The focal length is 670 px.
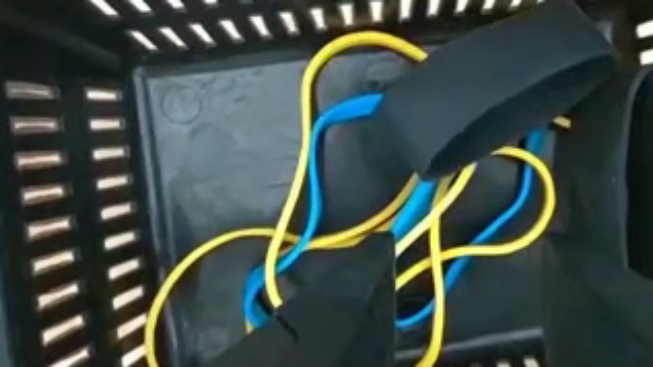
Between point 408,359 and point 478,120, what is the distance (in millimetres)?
63

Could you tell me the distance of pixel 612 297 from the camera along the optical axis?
0.253ft

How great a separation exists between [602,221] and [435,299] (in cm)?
4.4

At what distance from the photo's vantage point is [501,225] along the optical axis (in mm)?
167

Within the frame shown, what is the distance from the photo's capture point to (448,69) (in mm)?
140

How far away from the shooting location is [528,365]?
0.165 m

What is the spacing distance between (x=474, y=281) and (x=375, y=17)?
0.072 meters

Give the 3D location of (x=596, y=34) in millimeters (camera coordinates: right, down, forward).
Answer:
(59, -33, 139)

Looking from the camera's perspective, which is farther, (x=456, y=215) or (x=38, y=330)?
(x=456, y=215)

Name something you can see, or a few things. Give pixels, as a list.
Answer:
- dark grey band (491, 97)

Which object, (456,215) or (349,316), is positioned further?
(456,215)

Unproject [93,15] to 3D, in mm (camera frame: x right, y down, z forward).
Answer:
(-46, -34, 139)

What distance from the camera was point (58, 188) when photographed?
0.147 m

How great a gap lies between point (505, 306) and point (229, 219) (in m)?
0.075

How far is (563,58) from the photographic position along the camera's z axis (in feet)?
0.452

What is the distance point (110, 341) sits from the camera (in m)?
0.156

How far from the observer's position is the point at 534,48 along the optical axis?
140 millimetres

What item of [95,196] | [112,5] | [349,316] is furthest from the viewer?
[95,196]
